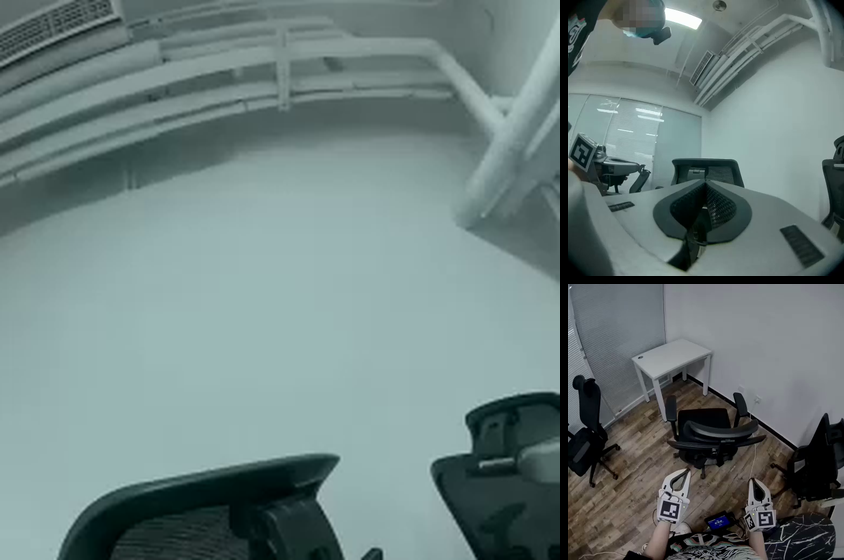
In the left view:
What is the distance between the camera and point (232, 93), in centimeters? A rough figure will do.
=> 175 centimeters
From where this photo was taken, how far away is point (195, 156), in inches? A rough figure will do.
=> 80 inches
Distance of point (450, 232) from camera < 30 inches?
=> Nope
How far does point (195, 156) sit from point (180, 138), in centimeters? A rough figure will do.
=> 20 centimeters
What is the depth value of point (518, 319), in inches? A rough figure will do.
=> 62 inches
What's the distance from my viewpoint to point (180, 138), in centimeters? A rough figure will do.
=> 212 centimeters
